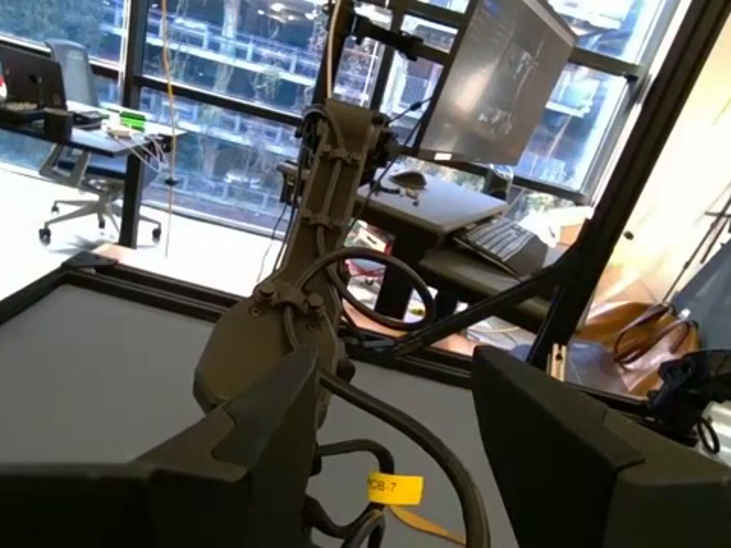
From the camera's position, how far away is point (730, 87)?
3.105 metres

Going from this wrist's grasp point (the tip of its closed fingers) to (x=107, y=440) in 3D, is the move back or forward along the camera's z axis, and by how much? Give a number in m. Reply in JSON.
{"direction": "forward", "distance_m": 0.365}

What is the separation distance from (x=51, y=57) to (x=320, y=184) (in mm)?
2448

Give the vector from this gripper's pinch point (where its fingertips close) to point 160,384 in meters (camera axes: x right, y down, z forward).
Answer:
(-0.249, 0.111, 0.462)

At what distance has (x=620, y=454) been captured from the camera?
6.2 centimetres

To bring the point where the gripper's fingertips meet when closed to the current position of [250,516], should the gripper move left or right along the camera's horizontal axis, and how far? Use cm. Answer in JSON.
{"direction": "left", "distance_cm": 2.0}

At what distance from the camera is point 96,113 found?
7.047 feet

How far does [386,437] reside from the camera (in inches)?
23.54

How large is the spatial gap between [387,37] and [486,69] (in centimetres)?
28.3

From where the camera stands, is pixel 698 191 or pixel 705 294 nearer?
pixel 705 294

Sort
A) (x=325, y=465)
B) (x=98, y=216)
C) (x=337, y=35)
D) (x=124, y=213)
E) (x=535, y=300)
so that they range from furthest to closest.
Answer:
(x=98, y=216) → (x=124, y=213) → (x=337, y=35) → (x=535, y=300) → (x=325, y=465)

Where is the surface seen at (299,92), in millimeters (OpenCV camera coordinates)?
(-455, -1241, 3358)

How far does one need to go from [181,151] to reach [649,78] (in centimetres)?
319.9

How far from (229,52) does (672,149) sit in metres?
2.976

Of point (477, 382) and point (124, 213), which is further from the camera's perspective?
point (124, 213)

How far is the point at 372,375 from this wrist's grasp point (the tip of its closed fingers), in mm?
618

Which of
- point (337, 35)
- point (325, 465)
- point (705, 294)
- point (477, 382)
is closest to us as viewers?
point (477, 382)

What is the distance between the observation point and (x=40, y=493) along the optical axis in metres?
0.034

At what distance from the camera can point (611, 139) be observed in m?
3.461

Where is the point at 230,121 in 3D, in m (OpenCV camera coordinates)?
(-0.934, -1.057, 3.380)

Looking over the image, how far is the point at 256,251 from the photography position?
3242 millimetres

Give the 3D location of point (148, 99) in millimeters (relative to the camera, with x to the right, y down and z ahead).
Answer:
(-1471, -1180, 3283)

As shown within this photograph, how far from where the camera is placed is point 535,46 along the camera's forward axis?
1.162 metres

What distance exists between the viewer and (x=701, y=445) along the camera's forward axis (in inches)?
31.02

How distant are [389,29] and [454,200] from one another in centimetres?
46.1

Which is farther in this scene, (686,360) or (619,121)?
(619,121)

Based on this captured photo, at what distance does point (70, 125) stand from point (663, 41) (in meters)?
3.501
